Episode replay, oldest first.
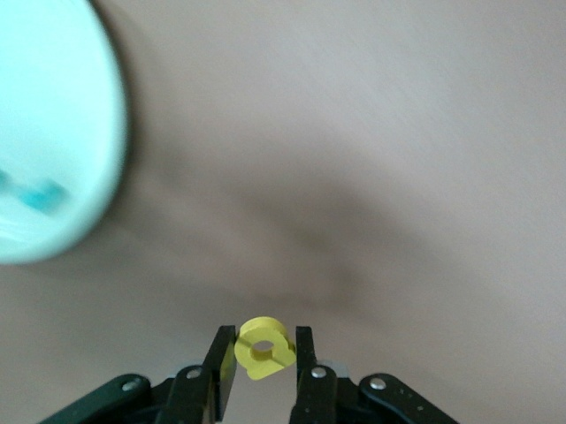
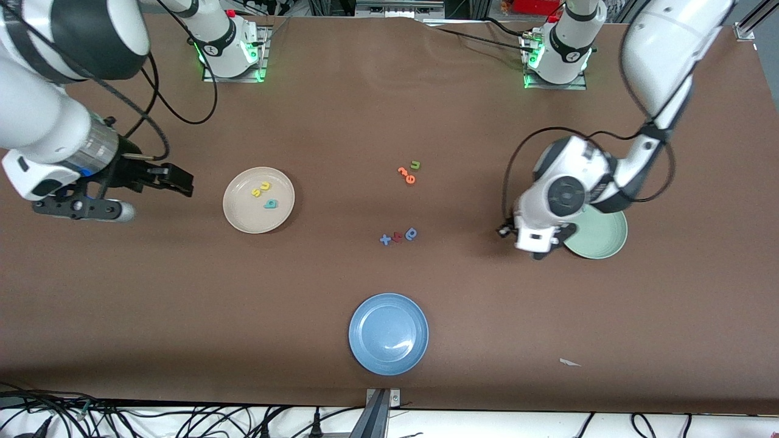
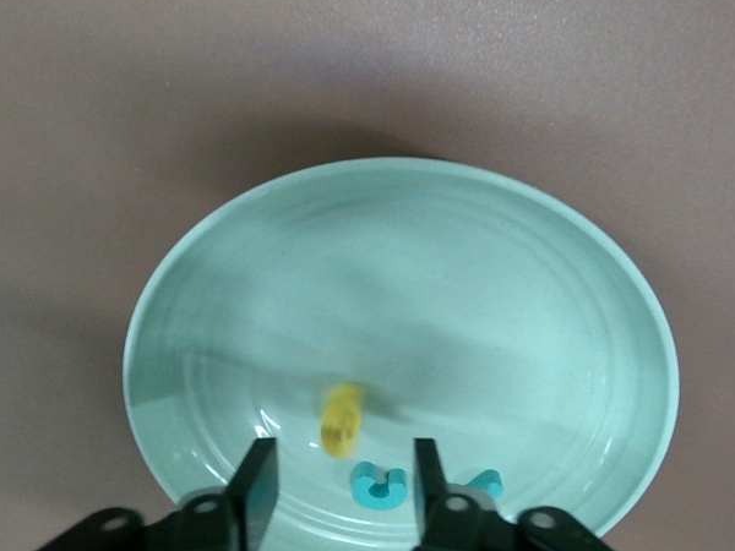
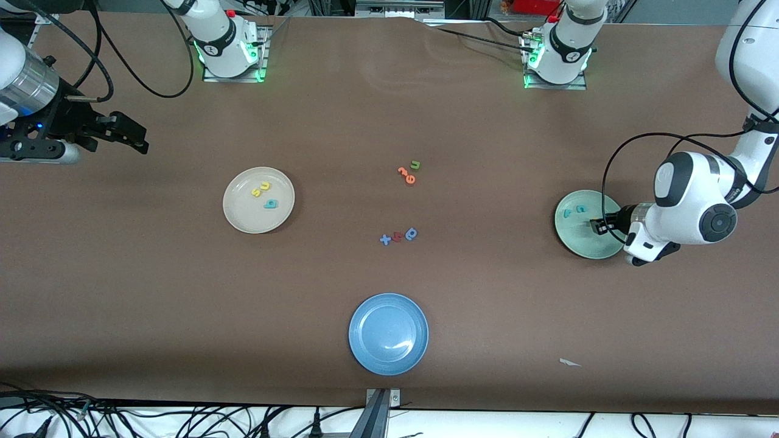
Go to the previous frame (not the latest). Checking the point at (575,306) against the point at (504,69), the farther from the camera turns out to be the point at (575,306).
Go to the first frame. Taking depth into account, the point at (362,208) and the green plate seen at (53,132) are 20.0 centimeters apart.
